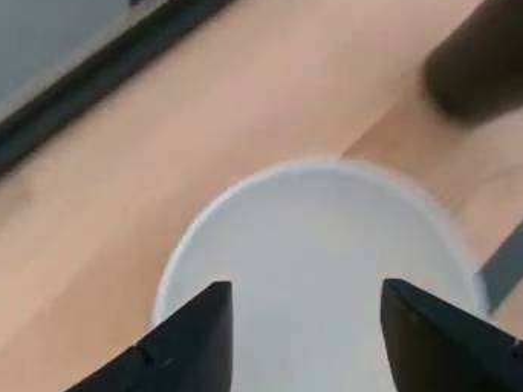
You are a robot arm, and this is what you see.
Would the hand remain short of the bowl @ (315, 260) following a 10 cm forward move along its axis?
yes
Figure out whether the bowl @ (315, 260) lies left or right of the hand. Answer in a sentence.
Measured against the claw, the bowl @ (315, 260) lies right.
